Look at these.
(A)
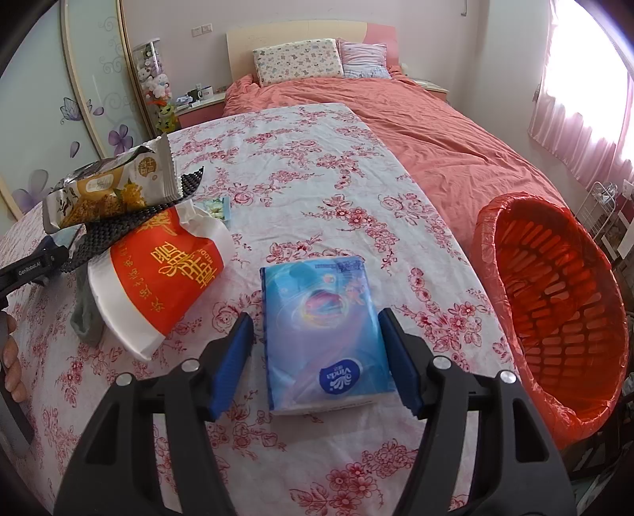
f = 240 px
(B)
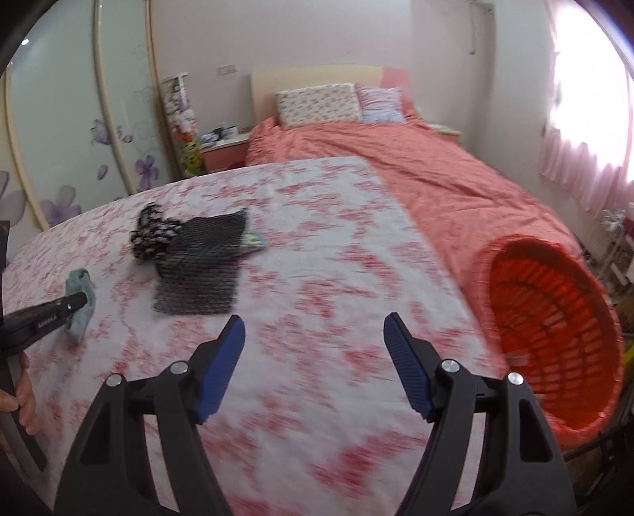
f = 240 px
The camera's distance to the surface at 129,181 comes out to 129.1 cm.
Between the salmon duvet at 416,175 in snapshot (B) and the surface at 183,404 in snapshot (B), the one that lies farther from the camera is the salmon duvet at 416,175 in snapshot (B).
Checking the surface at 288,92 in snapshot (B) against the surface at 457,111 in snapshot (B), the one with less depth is the surface at 288,92 in snapshot (B).
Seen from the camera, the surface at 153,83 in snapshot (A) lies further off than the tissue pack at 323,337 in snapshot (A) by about 116.7 cm.
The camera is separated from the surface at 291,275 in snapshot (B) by 21.5 cm.
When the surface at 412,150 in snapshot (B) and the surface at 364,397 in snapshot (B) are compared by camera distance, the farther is the surface at 412,150 in snapshot (B).
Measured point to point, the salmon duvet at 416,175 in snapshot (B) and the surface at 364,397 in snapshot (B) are 109.6 cm apart.
